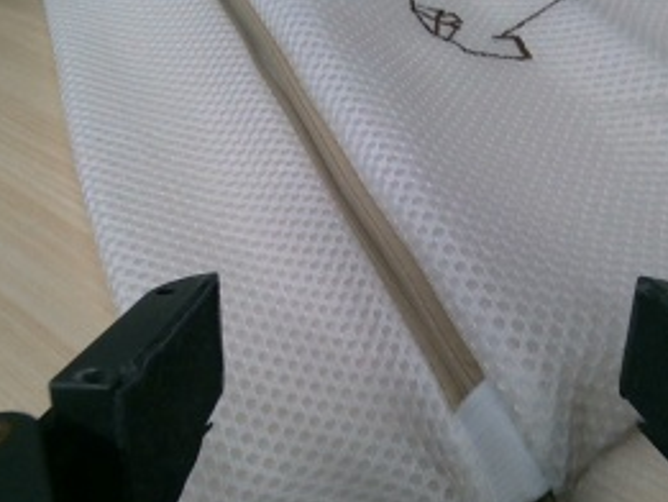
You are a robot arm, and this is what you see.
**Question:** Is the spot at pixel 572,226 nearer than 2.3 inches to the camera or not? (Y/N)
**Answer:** N

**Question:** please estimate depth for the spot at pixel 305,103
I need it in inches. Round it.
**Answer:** 7 inches

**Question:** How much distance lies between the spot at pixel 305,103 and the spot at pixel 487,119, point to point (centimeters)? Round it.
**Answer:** 6 centimeters

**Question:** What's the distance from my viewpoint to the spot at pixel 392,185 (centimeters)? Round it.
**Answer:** 13 centimeters

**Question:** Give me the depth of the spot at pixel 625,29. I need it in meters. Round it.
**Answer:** 0.19 meters

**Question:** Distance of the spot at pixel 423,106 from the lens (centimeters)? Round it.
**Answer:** 17 centimeters

